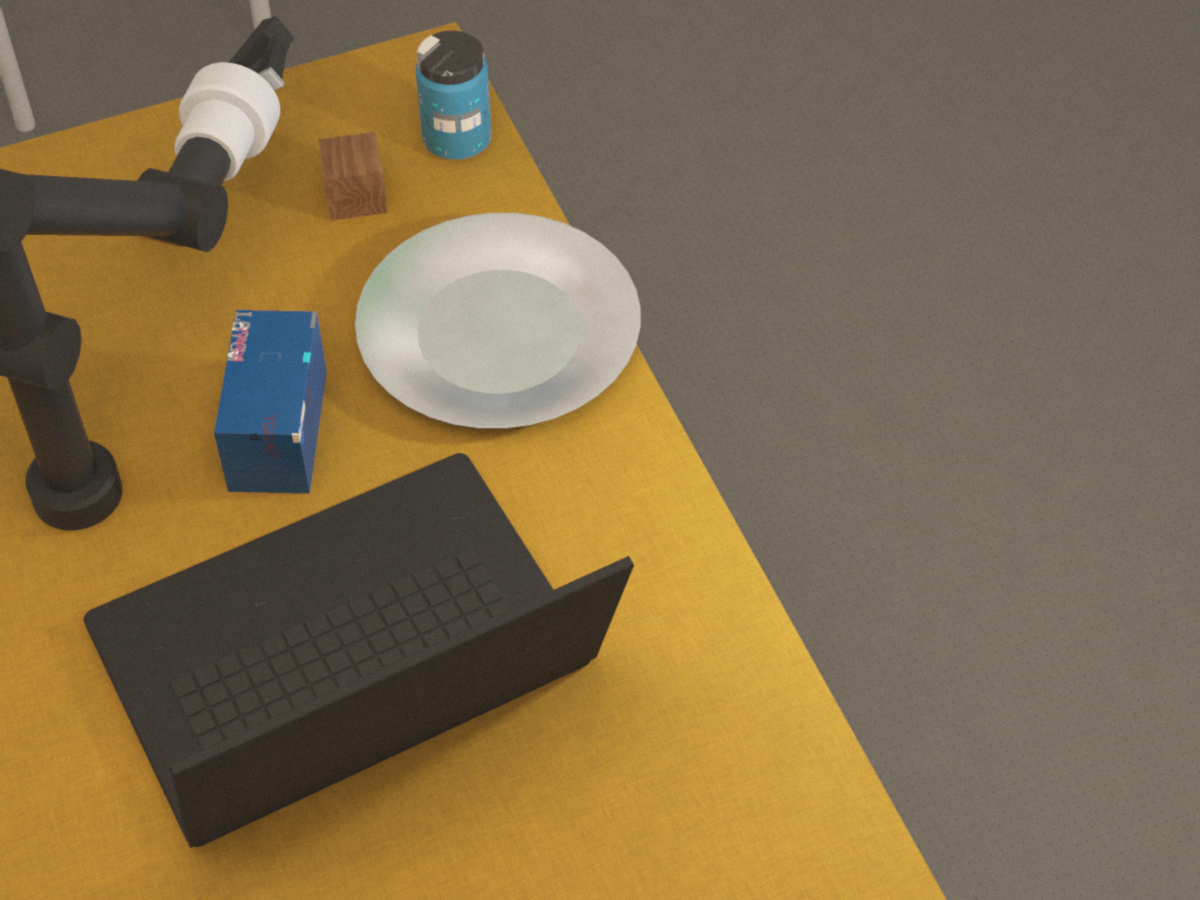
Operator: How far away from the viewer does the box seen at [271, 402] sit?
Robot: roughly 171 centimetres
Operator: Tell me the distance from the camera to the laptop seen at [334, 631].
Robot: roughly 165 centimetres
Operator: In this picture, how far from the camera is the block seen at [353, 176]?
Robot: roughly 190 centimetres
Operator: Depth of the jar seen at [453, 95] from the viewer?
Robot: roughly 192 centimetres
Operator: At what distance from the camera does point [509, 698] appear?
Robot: roughly 162 centimetres
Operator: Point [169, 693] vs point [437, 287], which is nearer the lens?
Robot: point [169, 693]
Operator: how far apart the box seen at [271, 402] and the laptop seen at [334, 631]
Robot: roughly 20 centimetres
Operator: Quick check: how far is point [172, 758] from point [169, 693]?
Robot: roughly 6 centimetres
